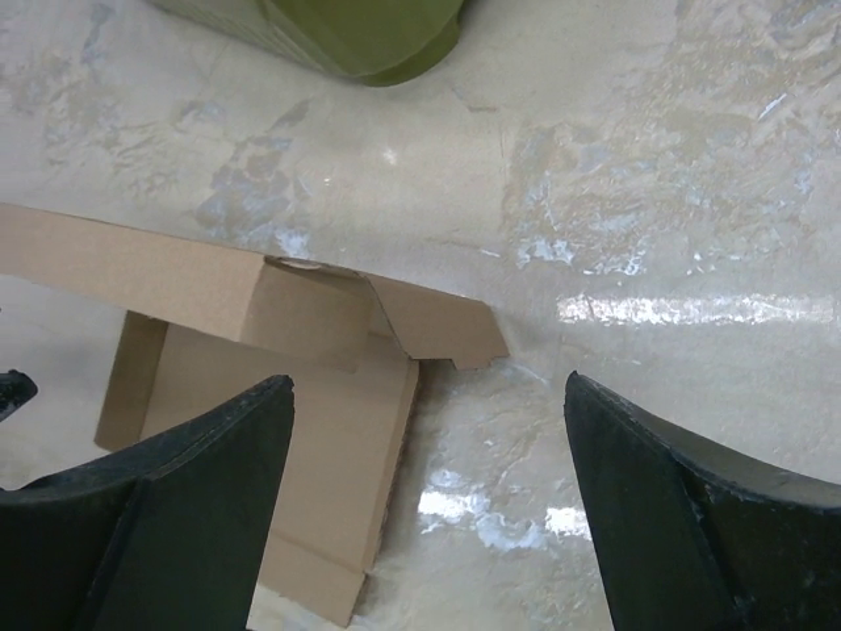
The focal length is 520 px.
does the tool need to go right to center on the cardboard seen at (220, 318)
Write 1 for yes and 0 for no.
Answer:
0
